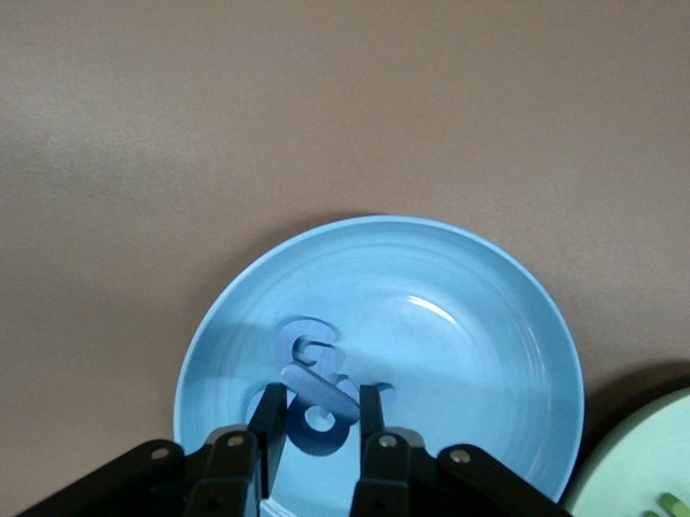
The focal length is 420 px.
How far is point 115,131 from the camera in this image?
0.657 ft

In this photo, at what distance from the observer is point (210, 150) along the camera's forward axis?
0.204 meters

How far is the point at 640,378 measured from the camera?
23.6cm

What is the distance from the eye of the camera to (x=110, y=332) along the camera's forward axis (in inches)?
8.24

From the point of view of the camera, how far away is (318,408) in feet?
0.510

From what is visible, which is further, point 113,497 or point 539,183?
point 539,183

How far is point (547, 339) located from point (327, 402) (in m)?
0.119

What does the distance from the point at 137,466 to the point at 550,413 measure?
191 millimetres

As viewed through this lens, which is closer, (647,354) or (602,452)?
(602,452)

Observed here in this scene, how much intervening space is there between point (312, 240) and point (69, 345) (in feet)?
0.445

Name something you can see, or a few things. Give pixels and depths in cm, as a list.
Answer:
- blue plate (474, 324): 21.7 cm
- blue letter (315, 404): 15.2 cm

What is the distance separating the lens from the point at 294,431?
152mm

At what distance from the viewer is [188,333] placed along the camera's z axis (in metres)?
0.212

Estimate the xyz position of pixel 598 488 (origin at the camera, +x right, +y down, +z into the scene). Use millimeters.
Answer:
(136, 123, 225)

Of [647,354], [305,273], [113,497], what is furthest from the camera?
[647,354]

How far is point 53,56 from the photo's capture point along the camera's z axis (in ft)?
0.639

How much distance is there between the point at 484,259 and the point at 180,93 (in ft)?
0.547

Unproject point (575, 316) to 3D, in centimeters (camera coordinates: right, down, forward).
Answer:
(12.5, 2.9, 22.9)
